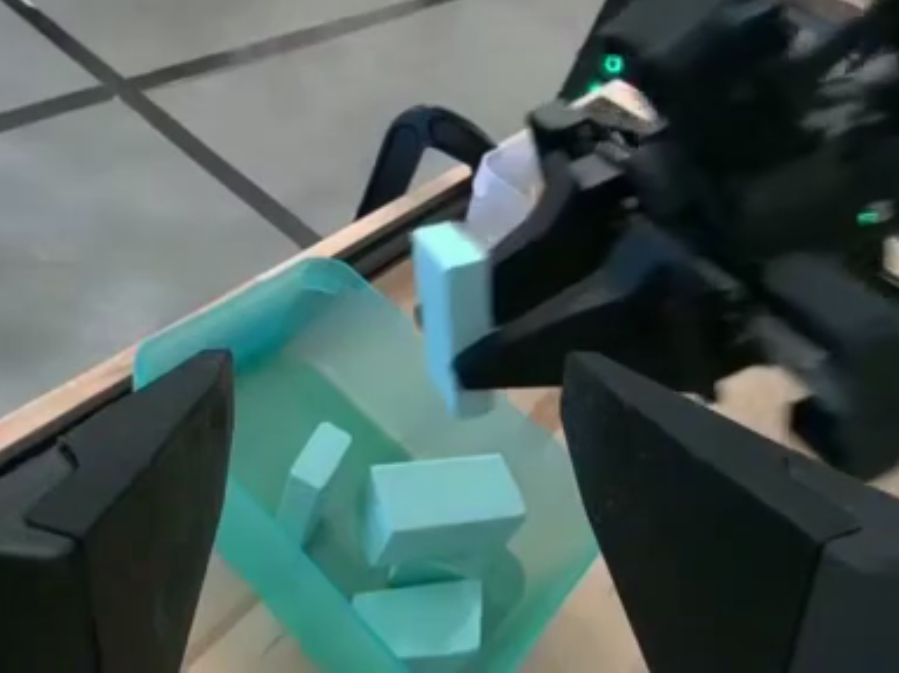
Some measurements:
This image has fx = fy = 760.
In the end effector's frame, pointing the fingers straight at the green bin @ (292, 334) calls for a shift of 3.8 cm to the left and 12.0 cm down.
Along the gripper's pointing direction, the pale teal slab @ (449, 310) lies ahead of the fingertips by 13.0 cm.
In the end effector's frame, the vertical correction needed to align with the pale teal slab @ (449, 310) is 4.5 cm down.
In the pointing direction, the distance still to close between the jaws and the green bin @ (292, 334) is 26.8 cm.
